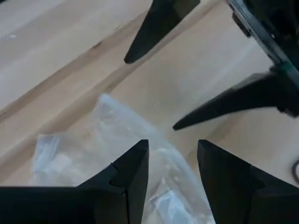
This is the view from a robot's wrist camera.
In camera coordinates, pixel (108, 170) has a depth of 6.9 cm.
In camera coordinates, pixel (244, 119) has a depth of 20.6 cm.
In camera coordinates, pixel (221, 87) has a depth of 22.0 cm.
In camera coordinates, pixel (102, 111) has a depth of 20.6 cm.
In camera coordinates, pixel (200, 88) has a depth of 21.9 cm.
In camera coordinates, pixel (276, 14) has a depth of 10.9 cm.
